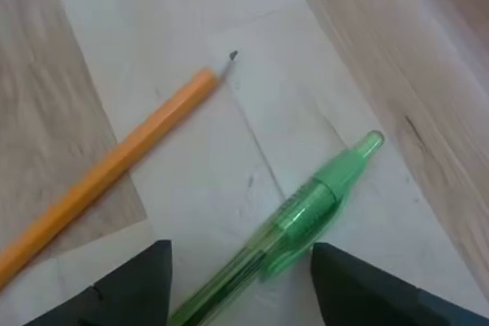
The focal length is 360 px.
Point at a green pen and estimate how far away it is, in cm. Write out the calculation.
Position in the image: (297, 218)
Edges: (255, 232), (288, 266)
Span in pixels = sqrt((288 - 255)^2 + (266 - 232)^2) = 47 px
Actual span ≈ 1.4 cm
Depth = focal length * actual span / span in pixels = 360 * 1.4 / 47 = 10.7 cm
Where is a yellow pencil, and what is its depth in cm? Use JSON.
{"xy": [84, 186], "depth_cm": 10.7}
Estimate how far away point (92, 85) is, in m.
0.119
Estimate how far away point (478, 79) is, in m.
0.127
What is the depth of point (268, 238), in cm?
10.7
